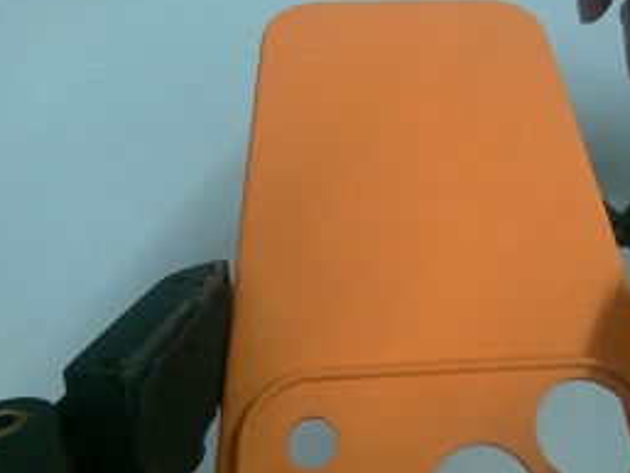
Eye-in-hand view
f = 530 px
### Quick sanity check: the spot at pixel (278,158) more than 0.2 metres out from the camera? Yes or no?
no

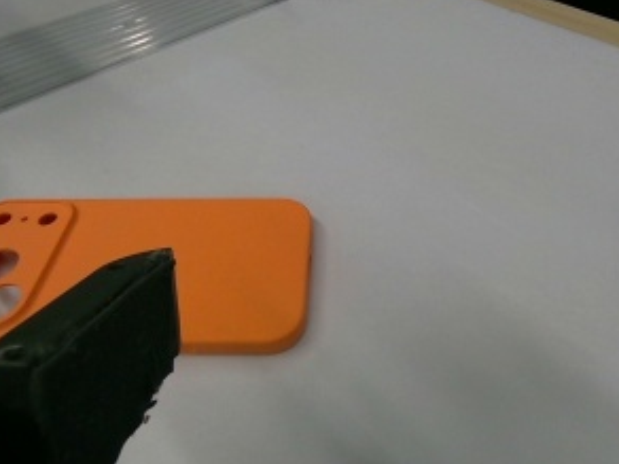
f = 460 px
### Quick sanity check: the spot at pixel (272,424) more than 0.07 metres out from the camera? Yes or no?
yes

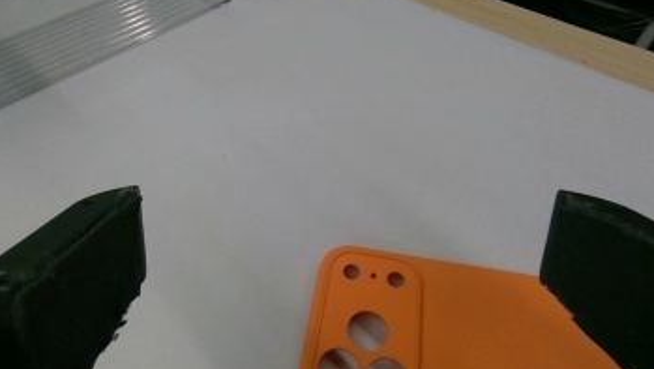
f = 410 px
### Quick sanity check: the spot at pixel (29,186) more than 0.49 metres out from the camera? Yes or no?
no

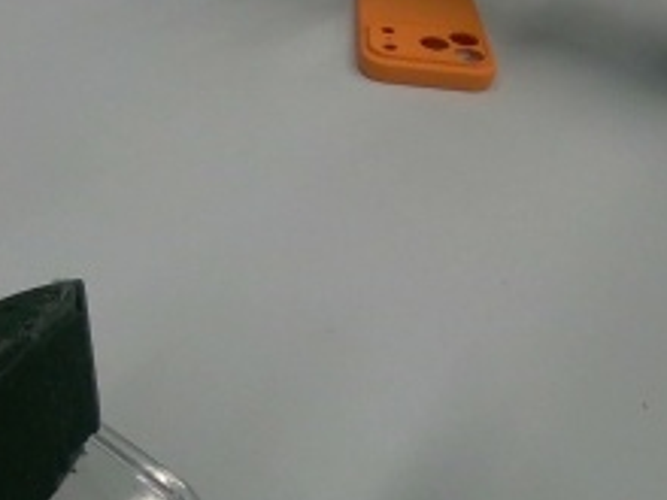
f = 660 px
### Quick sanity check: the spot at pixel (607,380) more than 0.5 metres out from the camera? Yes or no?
no

